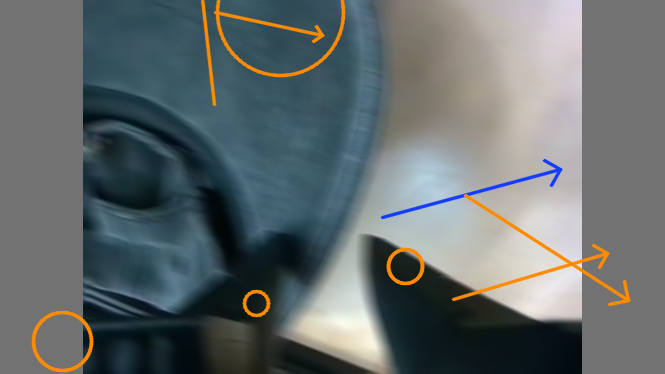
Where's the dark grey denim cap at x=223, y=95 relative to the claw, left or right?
Left
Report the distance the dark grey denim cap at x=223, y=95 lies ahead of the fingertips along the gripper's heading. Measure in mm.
Around 35 mm
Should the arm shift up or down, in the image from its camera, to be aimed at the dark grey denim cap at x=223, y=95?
Up
